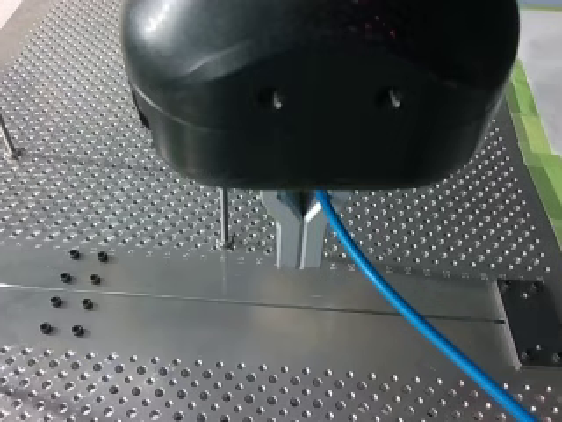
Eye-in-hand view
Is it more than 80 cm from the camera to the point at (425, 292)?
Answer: no
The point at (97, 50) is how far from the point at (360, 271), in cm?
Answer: approx. 56.2 cm
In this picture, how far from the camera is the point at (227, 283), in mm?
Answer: approx. 552 mm
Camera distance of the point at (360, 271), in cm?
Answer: approx. 57.4 cm
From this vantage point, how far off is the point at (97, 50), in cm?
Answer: approx. 84.2 cm
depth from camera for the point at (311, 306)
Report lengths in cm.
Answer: approx. 53.9 cm
